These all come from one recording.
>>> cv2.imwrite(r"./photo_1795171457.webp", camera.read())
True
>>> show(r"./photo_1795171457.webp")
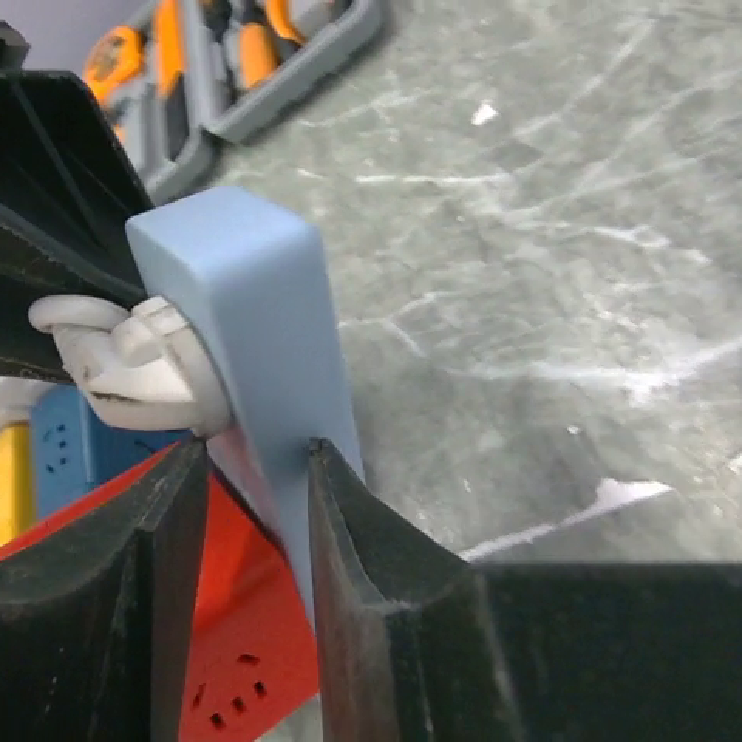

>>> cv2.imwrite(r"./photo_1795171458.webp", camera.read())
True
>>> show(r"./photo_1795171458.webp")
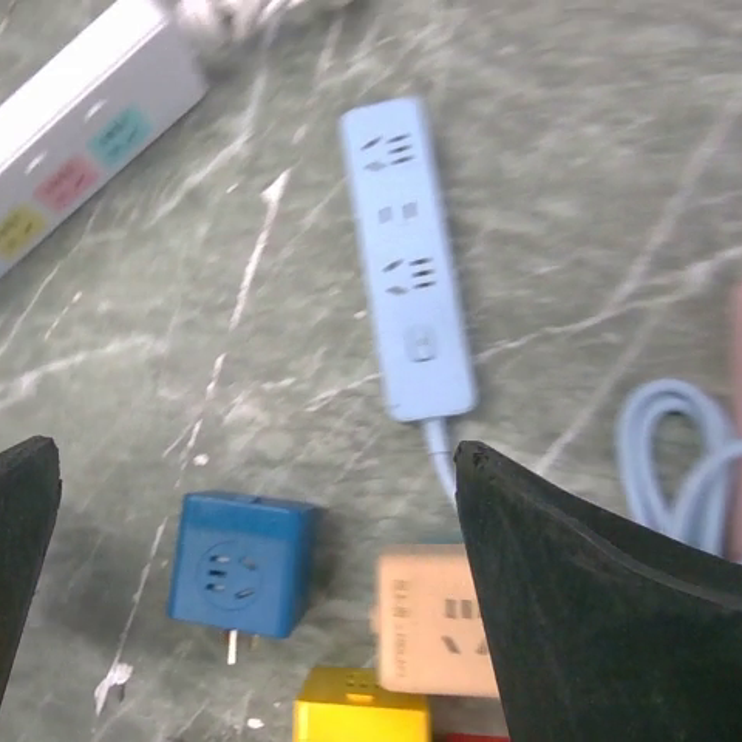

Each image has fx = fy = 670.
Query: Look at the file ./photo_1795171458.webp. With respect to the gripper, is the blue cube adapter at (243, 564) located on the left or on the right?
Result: Left!
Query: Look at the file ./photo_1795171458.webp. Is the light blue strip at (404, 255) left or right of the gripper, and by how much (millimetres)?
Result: Looks like 70 mm right.
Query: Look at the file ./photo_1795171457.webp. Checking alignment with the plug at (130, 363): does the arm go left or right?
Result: My answer: left.
